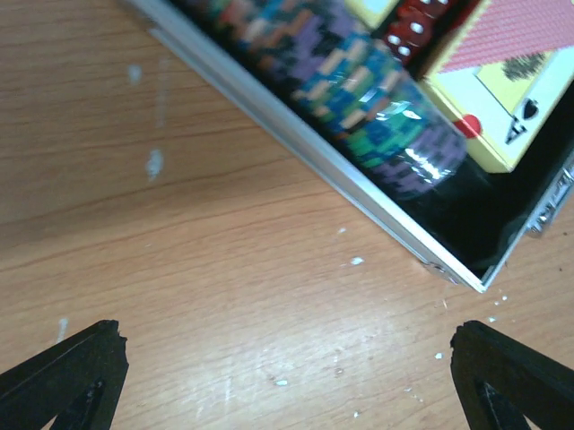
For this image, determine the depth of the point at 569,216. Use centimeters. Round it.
It's about 22 centimeters away.
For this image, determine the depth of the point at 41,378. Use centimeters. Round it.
It's about 6 centimeters away.
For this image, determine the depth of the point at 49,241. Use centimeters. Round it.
It's about 14 centimeters away.
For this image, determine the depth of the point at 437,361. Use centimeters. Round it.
It's about 20 centimeters away.
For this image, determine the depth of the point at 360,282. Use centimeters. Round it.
It's about 18 centimeters away.
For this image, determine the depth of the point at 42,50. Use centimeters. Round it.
It's about 14 centimeters away.
